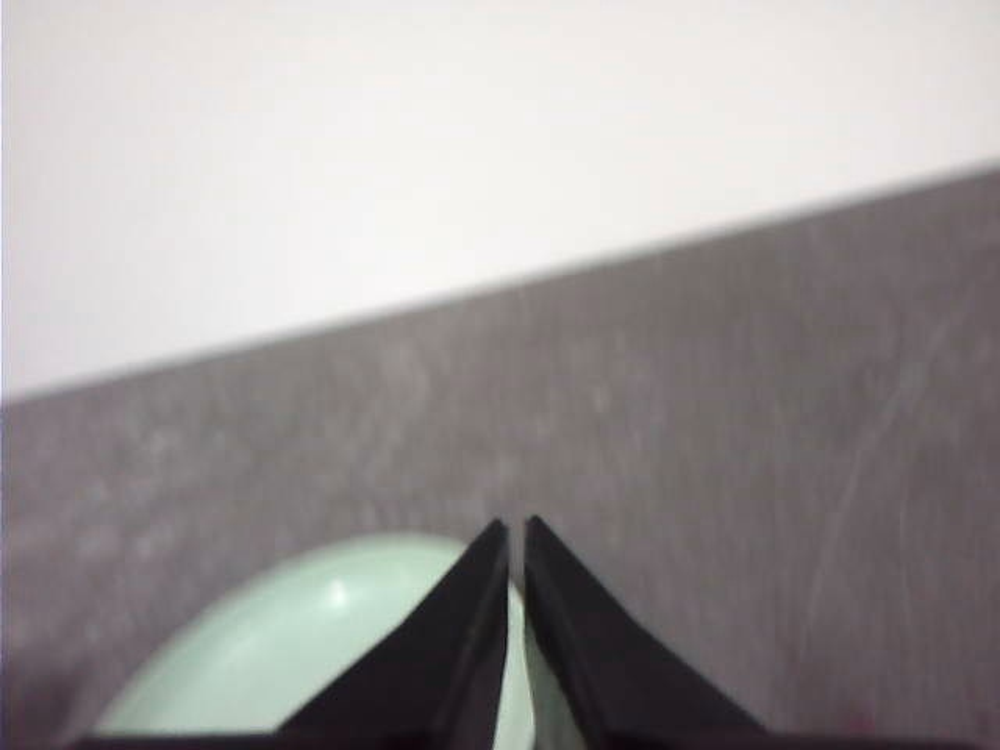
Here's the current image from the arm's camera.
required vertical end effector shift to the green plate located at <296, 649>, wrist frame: 7 inches down.
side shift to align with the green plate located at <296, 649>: 4 inches to the left.
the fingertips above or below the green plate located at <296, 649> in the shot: Above.
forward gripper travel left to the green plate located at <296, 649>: 7 inches.
